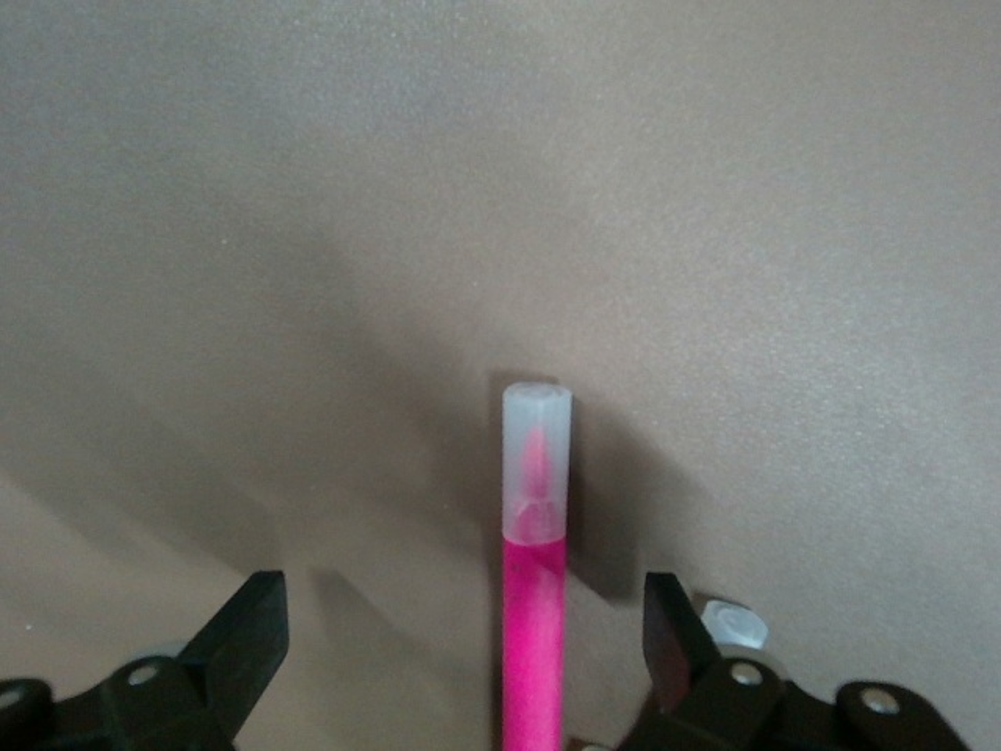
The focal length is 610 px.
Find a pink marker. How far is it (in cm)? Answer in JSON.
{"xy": [537, 407], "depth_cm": 13.6}
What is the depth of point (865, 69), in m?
0.12
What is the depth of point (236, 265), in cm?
14.3
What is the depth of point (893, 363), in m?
0.14
